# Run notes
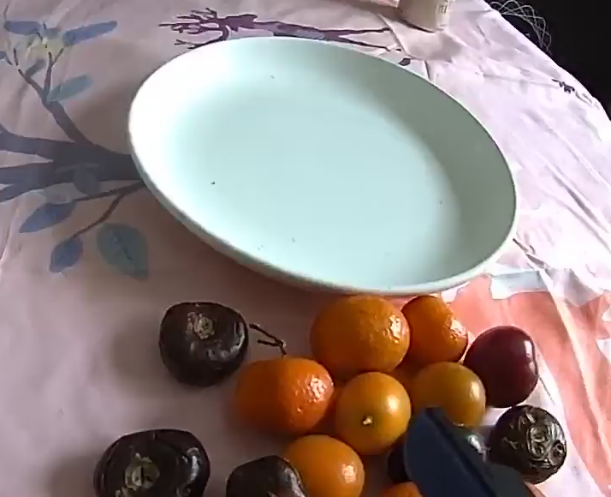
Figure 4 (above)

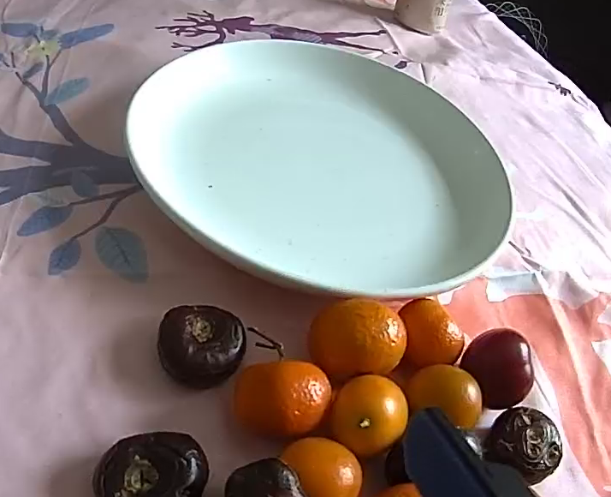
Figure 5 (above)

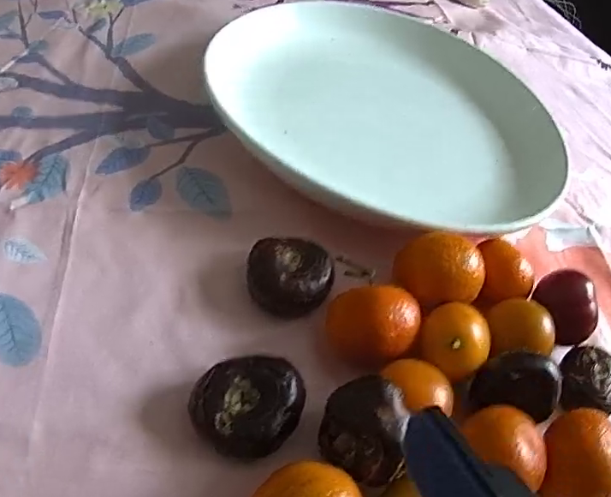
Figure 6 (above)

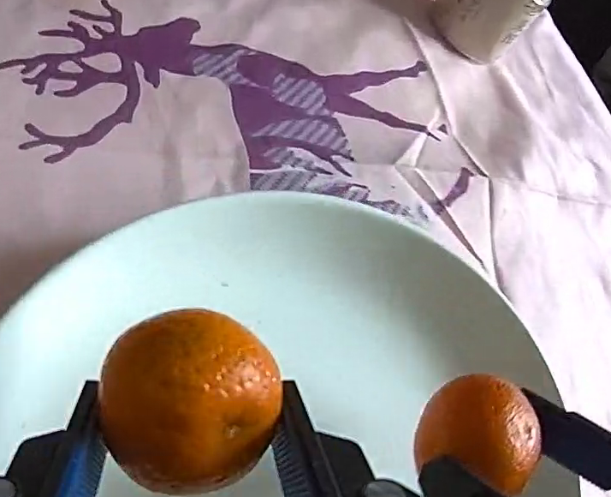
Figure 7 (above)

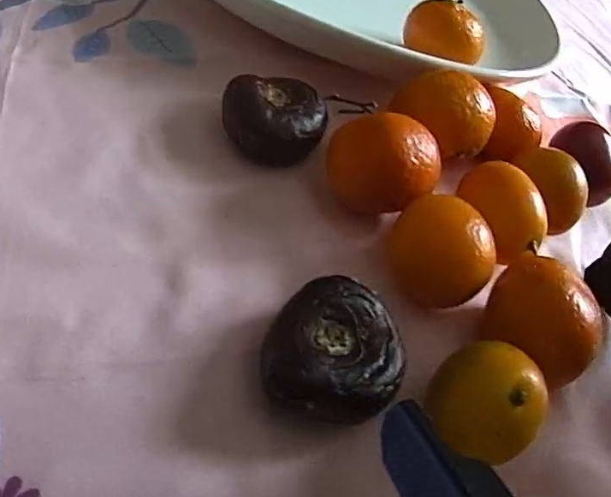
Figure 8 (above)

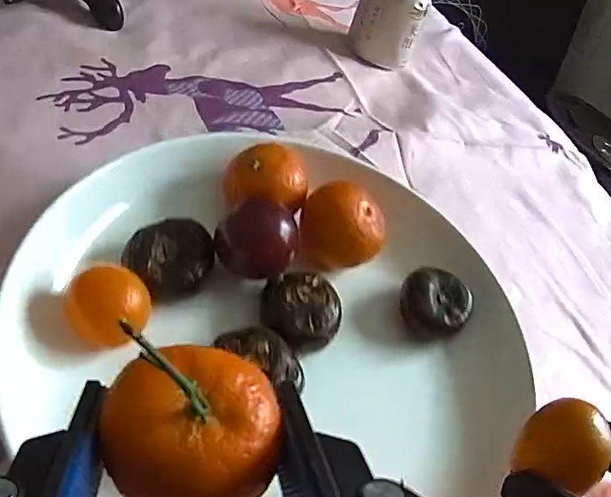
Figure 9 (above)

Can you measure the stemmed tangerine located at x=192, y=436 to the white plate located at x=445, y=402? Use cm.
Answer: About 19.3 centimetres
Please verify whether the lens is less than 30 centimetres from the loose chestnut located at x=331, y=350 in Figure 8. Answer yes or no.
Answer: Yes
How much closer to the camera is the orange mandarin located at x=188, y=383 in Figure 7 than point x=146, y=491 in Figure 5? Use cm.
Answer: 8.5 centimetres
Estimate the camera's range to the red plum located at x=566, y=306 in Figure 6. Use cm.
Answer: About 24.3 centimetres
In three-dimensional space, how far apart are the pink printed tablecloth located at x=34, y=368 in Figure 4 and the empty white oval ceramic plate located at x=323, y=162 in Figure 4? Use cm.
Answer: About 22.1 centimetres
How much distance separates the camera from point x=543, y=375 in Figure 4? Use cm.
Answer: About 27.1 centimetres
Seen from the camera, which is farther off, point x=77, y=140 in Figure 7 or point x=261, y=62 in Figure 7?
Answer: Point x=261, y=62 in Figure 7
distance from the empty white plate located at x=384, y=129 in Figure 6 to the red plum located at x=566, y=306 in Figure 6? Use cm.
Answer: About 16.7 centimetres
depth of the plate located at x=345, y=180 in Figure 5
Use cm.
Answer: About 34.4 centimetres
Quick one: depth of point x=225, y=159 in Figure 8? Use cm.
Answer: About 19.1 centimetres
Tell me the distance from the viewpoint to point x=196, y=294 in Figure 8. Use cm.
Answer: About 15.7 centimetres
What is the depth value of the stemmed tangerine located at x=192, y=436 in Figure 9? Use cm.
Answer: About 9.3 centimetres
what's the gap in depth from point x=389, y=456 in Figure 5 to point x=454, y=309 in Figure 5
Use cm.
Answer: About 8.5 centimetres
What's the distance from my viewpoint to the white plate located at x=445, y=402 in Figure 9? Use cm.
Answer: About 25.6 centimetres
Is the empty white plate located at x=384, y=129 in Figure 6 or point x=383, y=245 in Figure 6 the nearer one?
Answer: Point x=383, y=245 in Figure 6
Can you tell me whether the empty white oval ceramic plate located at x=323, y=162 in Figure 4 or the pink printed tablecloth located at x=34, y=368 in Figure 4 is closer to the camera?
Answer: The pink printed tablecloth
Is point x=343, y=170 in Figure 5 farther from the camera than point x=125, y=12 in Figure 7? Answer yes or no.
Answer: Yes
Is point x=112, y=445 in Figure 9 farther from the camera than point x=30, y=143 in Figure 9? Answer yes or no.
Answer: No
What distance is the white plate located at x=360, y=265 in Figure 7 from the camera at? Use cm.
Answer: About 20.6 centimetres
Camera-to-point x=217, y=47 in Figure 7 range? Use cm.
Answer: About 25.7 centimetres
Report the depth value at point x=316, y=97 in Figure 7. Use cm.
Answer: About 26.5 centimetres
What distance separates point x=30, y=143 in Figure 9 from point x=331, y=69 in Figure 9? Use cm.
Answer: About 26.1 centimetres
